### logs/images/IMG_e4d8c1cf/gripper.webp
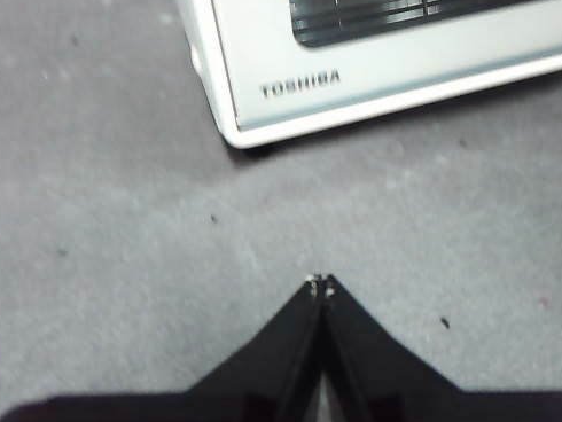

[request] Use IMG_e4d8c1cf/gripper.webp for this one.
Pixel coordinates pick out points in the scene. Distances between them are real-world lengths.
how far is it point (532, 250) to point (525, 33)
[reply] about 121 mm
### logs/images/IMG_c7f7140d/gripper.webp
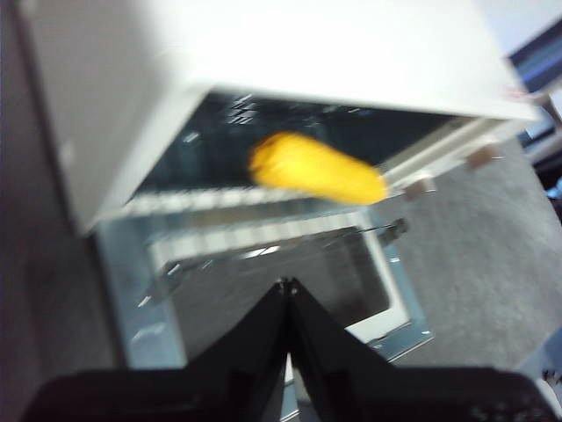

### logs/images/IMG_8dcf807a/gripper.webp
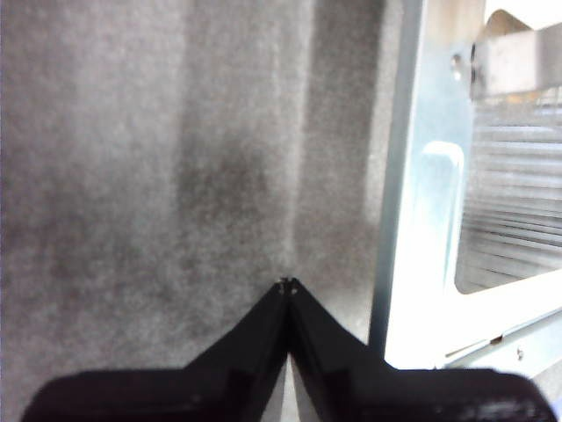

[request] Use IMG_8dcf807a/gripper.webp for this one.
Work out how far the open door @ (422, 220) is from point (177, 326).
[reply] about 82 mm
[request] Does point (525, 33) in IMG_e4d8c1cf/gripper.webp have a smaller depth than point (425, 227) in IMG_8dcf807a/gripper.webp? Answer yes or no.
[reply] no
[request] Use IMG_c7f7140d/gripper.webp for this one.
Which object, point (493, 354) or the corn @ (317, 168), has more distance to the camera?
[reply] point (493, 354)
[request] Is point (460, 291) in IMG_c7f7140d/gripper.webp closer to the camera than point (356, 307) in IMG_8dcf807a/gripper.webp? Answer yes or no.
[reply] no
